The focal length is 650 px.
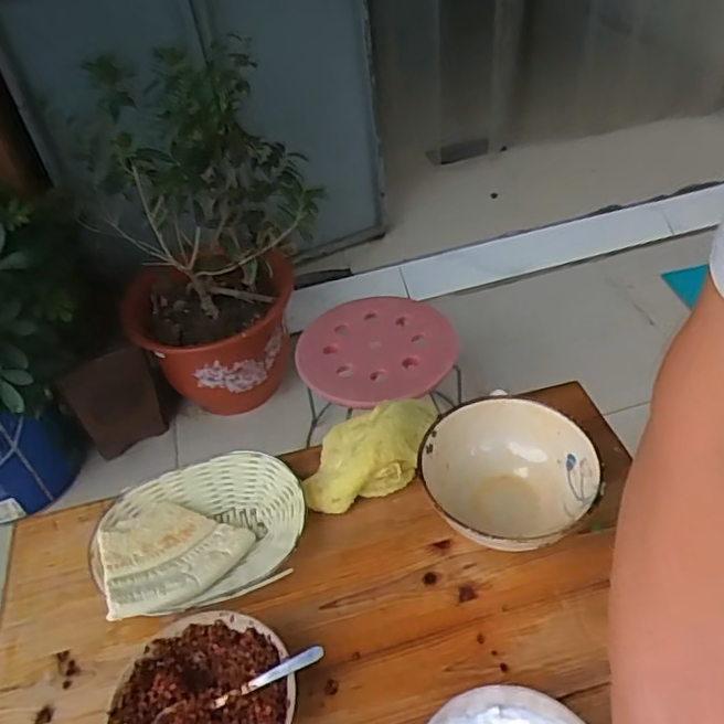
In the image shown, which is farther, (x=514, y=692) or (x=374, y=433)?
(x=374, y=433)

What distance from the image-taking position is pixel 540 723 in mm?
484

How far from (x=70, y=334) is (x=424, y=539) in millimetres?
1017

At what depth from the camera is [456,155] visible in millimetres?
2127

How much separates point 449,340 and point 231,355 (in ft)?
1.477

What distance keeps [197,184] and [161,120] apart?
142mm

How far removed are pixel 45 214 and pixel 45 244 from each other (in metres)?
0.187

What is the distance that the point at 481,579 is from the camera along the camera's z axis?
2.012ft

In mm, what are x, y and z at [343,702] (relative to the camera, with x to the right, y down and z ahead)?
(-15, 286, 545)

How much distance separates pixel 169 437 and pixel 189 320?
0.274m

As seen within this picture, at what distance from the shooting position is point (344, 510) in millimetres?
674

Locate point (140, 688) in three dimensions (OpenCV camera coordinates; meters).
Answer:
(-0.177, 0.261, 0.520)

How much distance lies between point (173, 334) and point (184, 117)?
51.1 cm

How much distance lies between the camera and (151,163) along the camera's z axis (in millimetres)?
1067

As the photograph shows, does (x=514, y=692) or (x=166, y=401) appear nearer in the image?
(x=514, y=692)

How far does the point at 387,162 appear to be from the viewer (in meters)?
1.780

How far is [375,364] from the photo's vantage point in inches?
47.86

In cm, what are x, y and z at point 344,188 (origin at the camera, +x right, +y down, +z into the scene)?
(-4.5, -46.0, 171.8)

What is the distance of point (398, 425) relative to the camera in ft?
2.275

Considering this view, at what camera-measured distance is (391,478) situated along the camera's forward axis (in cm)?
67.6

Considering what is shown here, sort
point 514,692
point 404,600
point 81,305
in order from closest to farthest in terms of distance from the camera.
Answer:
1. point 514,692
2. point 404,600
3. point 81,305

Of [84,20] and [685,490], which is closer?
[685,490]

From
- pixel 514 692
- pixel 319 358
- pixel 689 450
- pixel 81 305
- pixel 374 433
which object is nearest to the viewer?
pixel 689 450
